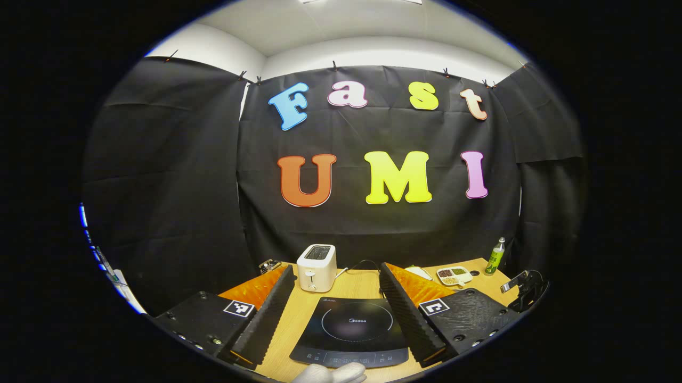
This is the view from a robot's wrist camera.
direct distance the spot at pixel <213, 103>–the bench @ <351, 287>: 123.2 centimetres
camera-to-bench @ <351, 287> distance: 58.3 centimetres
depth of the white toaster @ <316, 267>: 52.2 centimetres
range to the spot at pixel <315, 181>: 82.8 centimetres
